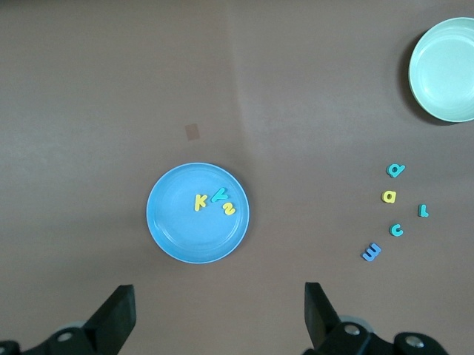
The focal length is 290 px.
Q: Left or right: where is the blue plate located at (203, 236) relative to the jaws?
A: left
Q: Depth reading at the blue plate located at (203, 236)? Spell it out.
A: fifty-seven centimetres
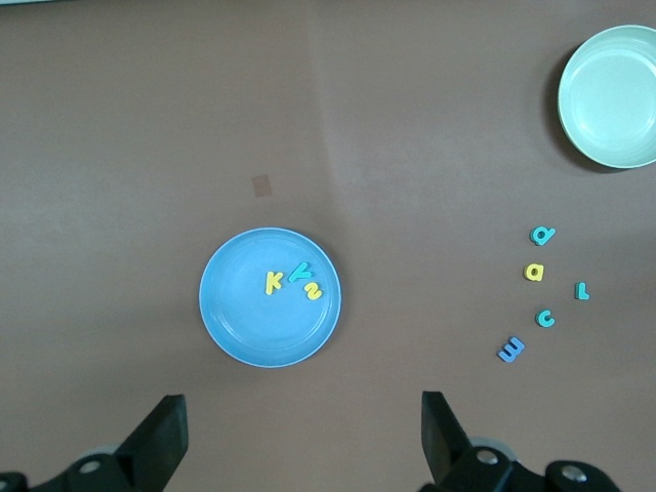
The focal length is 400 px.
Q: Left or right: where is the blue plate located at (274, 328) relative to the jaws?
A: left
Q: Depth reading at the blue plate located at (274, 328)? Spell it out.
A: fifty-eight centimetres
